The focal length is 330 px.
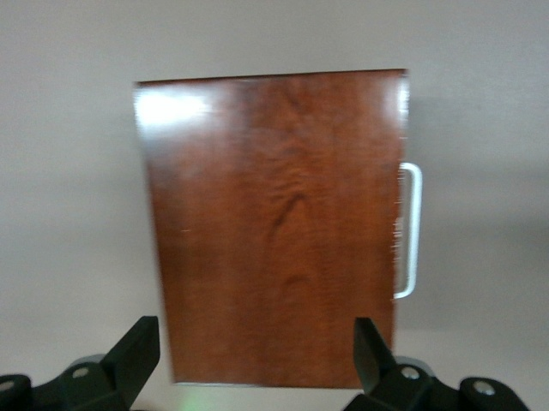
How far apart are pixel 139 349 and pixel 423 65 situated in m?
0.52

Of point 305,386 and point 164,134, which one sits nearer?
point 164,134

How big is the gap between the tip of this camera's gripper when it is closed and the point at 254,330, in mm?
219

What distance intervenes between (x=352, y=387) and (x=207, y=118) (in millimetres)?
335

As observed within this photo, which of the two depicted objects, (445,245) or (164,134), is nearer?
(164,134)

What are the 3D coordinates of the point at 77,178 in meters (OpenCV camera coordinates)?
(-0.341, -0.053, 0.564)

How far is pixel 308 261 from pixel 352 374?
0.14 m

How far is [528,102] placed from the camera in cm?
48.8

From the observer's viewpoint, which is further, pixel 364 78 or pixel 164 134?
pixel 164 134

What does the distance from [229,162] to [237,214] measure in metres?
0.05

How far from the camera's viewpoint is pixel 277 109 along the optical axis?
315 millimetres

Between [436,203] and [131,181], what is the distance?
503 mm

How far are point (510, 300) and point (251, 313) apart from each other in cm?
46.6

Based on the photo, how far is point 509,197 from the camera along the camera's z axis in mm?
521

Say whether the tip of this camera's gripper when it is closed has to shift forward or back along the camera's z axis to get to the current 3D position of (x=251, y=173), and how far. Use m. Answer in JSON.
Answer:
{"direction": "forward", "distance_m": 0.166}

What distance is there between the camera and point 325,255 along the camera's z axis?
34.4 cm

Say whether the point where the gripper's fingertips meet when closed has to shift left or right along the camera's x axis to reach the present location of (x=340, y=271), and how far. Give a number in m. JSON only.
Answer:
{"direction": "right", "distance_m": 0.077}

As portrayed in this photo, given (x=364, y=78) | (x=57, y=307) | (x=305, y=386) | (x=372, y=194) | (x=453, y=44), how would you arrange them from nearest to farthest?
(x=364, y=78)
(x=372, y=194)
(x=305, y=386)
(x=453, y=44)
(x=57, y=307)

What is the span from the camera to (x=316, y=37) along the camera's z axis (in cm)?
48.7

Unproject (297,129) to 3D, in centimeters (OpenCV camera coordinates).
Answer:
(1.9, -7.6, 31.8)

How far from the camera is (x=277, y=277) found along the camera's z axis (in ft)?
1.16

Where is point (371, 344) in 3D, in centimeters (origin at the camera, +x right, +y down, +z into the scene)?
(3.5, 5.1, 12.4)

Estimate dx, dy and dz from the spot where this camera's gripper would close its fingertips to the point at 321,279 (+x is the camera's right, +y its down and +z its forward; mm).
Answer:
(57, 12, 186)

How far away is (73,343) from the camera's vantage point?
642 mm

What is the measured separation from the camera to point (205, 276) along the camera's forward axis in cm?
36.0

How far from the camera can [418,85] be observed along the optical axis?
494 mm

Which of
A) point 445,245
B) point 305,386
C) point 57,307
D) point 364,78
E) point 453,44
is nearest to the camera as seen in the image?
point 364,78
